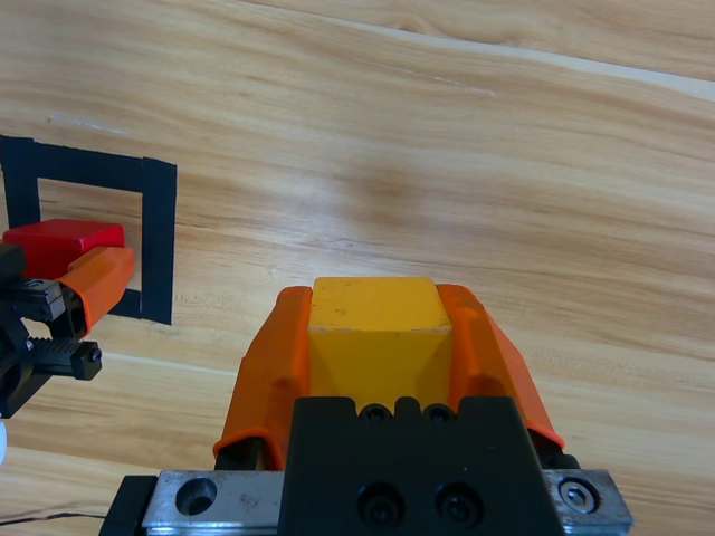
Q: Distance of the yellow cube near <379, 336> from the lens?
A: About 12 centimeters
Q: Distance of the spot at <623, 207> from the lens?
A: About 25 centimeters
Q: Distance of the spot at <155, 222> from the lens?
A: About 26 centimeters
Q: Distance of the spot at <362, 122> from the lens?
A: About 24 centimeters
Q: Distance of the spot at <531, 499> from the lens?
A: About 6 centimeters
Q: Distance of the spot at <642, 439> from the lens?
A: About 30 centimeters
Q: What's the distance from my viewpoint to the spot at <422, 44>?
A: About 23 centimeters
